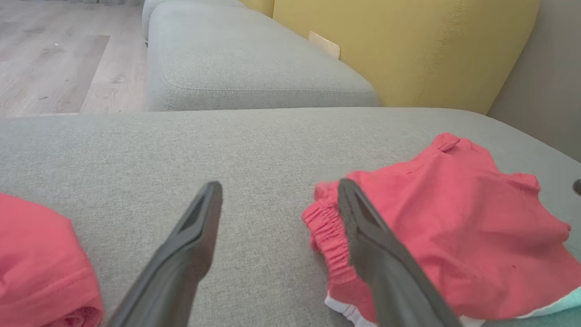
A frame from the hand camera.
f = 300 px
Depth of the spot at pixel [239, 23] from the viewer? -> ~42.3 inches
Who's farther from the camera here, the spot at pixel [345, 296] or the spot at pixel [159, 97]? -> the spot at pixel [159, 97]
Give me the depth of the spot at pixel [135, 15]. -> ~104.4 inches
Which of the spot at pixel [179, 308] or the spot at pixel [540, 26] is the shorter distance from the camera? -> the spot at pixel [179, 308]
